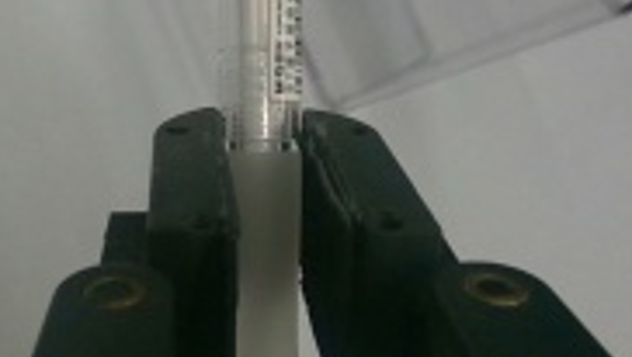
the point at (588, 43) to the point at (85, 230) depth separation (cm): 17.3
